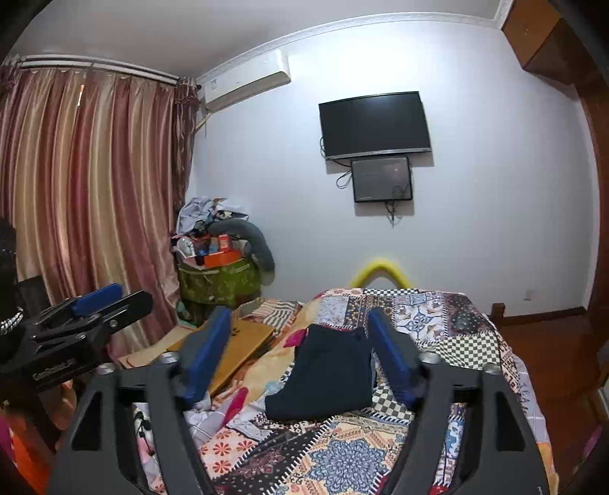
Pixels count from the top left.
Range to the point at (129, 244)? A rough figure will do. 1.4 meters
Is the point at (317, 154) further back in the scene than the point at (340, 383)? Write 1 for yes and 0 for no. 1
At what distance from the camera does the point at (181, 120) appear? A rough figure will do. 1.8 meters
